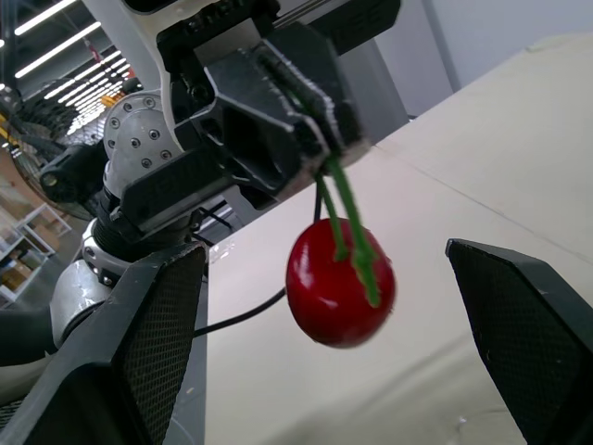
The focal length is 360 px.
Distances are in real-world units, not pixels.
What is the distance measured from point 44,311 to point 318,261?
277 millimetres

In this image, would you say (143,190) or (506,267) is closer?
(506,267)

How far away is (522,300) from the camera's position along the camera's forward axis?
0.070 m

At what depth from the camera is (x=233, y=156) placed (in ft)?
0.337

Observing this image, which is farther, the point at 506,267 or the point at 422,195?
the point at 422,195

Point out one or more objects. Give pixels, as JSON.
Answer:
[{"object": "green stem", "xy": [353, 218]}]

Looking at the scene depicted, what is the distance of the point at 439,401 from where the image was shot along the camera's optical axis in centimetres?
27.5

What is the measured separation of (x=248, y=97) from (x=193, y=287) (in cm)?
4.7

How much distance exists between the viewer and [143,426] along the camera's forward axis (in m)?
0.062

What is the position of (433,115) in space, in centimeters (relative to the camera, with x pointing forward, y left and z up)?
(68.1, -25.6, 20.3)

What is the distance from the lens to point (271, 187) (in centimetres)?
8.6

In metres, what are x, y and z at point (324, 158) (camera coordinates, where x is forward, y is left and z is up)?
(0.068, -0.005, 0.012)

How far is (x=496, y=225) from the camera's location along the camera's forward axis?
383 millimetres

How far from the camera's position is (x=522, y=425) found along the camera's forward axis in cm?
7.1

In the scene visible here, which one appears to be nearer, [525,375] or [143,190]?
[525,375]

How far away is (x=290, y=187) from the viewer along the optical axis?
3.13 inches

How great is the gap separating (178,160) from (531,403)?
0.117m

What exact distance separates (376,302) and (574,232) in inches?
13.29
